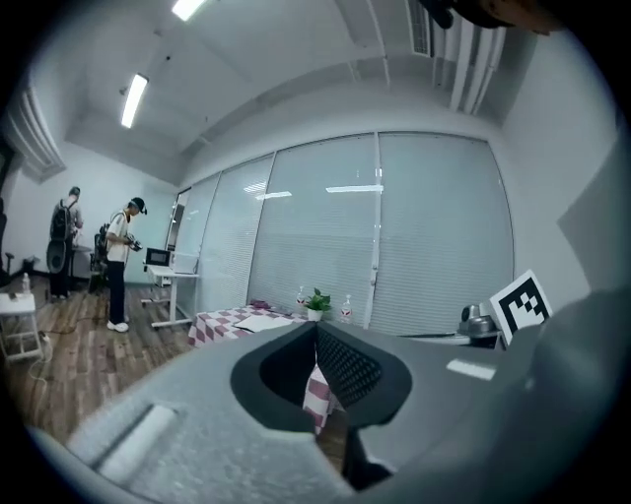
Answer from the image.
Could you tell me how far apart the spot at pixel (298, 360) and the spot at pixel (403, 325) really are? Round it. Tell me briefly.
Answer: My estimate is 106cm.
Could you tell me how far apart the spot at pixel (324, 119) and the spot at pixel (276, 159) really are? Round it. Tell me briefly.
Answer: My estimate is 74cm.
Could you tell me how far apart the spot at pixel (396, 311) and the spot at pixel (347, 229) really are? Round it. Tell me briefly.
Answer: My estimate is 68cm.
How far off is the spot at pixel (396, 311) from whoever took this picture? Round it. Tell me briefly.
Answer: Around 88cm.
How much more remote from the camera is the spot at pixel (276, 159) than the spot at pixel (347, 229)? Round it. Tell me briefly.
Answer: Around 44cm deeper.
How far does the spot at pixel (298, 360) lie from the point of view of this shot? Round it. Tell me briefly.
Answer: 8cm.
